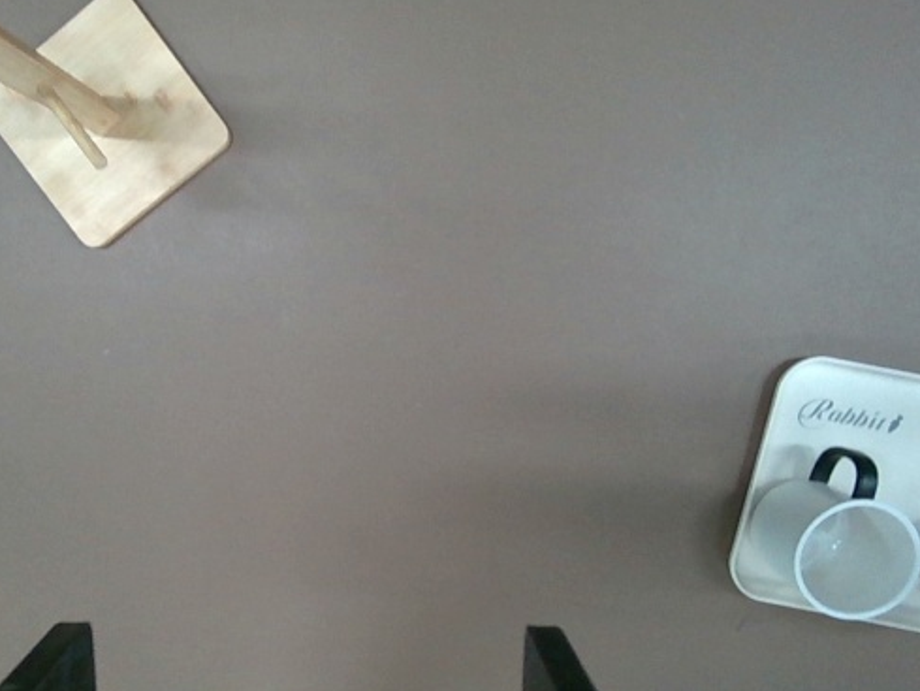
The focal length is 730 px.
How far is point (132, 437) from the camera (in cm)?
66.5
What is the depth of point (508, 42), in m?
0.603
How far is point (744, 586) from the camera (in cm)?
64.3
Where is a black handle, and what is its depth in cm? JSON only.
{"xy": [864, 467], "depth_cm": 57.2}
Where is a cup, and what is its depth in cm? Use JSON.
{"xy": [851, 552], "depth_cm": 60.9}
